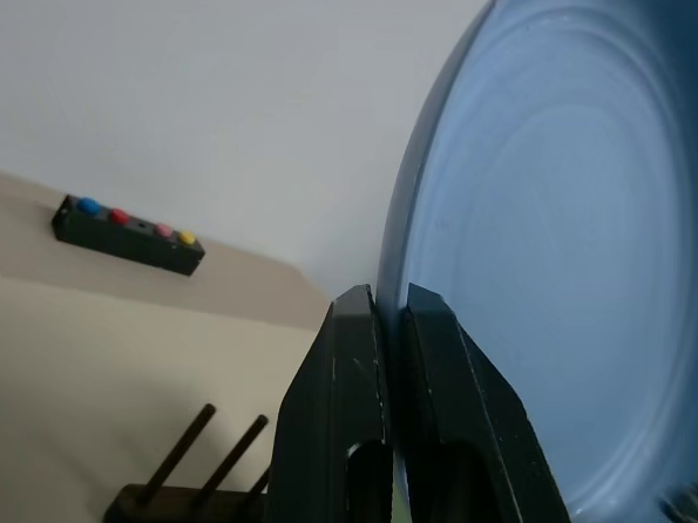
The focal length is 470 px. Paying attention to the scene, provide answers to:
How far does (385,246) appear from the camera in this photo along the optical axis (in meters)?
0.089

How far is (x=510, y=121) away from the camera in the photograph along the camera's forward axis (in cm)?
12.6

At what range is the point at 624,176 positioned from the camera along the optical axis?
163 mm

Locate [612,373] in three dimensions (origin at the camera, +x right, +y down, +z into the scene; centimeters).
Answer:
(9.8, 4.2, 17.3)

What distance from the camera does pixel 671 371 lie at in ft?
0.621

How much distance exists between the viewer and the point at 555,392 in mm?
154

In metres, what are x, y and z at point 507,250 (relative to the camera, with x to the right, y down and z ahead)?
(0.044, -0.003, 0.131)

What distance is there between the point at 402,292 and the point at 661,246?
0.153 metres

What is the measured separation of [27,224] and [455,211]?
19.23 inches

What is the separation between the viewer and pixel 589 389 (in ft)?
0.544

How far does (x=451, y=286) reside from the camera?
0.385ft

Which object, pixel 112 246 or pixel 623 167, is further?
pixel 112 246

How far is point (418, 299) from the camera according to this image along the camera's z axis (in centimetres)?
8.3

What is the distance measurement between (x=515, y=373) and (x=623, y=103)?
0.098 metres

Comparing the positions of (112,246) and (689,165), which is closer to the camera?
(689,165)

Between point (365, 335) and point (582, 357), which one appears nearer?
point (365, 335)

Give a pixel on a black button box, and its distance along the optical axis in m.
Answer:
[129, 236], 0.513 m

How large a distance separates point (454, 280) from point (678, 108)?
0.125 m
